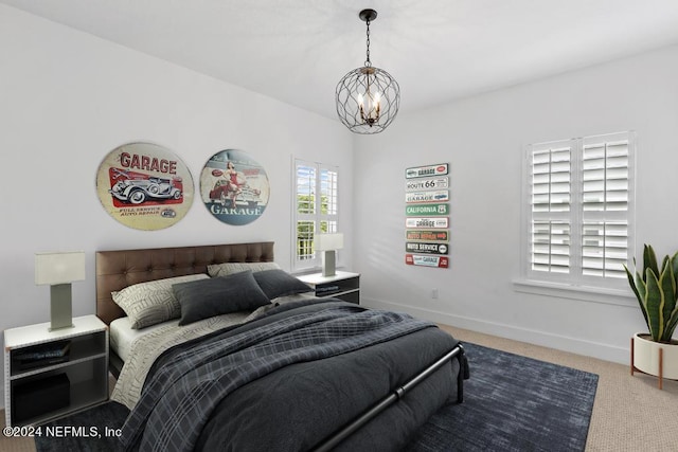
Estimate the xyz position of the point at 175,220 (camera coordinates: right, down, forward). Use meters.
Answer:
(-1.53, -0.05, 3.21)

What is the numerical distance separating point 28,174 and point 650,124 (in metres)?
4.94

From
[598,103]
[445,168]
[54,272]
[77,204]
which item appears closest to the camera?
[54,272]

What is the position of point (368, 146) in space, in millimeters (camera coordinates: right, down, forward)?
(423, -1153, 4992)

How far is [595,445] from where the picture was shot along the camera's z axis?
2002 millimetres

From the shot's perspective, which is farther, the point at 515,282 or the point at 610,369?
the point at 515,282

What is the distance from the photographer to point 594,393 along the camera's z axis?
2584 mm

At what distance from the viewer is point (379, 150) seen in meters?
4.87

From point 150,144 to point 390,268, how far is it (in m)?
3.22

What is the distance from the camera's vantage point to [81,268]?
2.35 m

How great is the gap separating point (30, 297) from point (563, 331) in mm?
4574

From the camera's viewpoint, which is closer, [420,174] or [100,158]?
[100,158]

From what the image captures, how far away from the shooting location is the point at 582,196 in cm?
326

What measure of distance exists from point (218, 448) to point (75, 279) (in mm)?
1717

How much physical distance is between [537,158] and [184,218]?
3.58 m

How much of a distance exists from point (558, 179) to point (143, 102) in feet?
12.9

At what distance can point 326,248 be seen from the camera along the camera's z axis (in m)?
4.12

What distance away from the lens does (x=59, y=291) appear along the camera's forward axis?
2316mm

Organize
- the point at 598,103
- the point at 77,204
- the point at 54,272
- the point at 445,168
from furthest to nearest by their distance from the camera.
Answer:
the point at 445,168
the point at 598,103
the point at 77,204
the point at 54,272

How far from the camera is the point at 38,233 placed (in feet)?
8.14

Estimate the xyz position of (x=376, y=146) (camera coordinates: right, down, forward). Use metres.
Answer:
(0.54, -1.13, 4.90)

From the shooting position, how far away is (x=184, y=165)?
3.26 meters

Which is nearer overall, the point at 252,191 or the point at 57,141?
the point at 57,141
